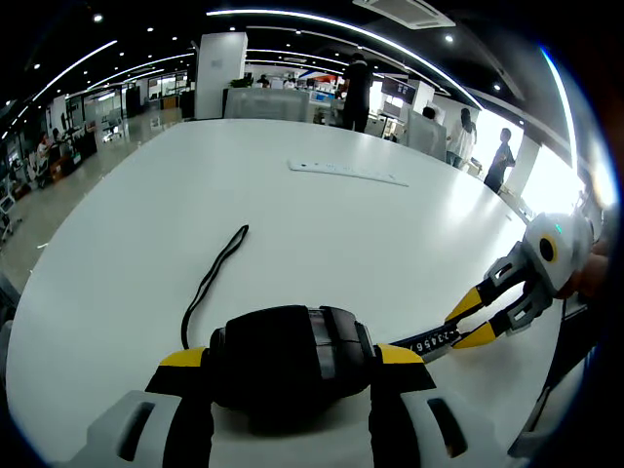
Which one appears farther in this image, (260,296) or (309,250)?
(309,250)

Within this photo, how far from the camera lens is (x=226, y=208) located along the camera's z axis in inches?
10.32

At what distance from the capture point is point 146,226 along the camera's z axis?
0.698 ft

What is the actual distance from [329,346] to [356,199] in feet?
0.999

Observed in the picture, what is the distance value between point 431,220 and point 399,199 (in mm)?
79

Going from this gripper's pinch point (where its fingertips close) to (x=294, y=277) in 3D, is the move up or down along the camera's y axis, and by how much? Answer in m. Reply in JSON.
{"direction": "up", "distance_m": 0.029}

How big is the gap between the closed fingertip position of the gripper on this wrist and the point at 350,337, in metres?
0.045

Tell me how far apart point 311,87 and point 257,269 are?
618.9cm

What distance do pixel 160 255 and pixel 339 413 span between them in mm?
224

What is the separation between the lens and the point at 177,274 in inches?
6.93

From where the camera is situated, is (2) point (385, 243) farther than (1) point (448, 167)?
No

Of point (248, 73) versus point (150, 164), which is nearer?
point (150, 164)

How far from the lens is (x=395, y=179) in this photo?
46.0cm

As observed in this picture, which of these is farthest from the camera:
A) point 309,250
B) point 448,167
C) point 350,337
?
point 448,167

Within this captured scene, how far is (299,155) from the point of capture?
17.89 inches

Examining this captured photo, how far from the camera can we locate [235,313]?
0.529 feet

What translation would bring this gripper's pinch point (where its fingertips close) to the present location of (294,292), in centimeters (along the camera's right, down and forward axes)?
(-0.9, -1.6, 7.1)

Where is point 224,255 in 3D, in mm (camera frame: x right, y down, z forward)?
(-77, 9, 199)

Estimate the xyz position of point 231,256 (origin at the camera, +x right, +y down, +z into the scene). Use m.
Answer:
(-0.072, 0.010, 0.205)

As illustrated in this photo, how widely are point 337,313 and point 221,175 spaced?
32.5 cm

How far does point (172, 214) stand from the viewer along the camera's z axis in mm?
237

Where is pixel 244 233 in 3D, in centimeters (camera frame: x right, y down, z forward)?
(-6.4, -1.5, 22.6)

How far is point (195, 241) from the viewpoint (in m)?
0.211

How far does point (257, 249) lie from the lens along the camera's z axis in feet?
0.717

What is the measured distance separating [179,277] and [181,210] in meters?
0.117

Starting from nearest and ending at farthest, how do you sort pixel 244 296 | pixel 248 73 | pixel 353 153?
pixel 244 296
pixel 353 153
pixel 248 73

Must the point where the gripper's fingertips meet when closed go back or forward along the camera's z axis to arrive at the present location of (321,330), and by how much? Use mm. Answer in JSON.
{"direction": "back", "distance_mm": 41}
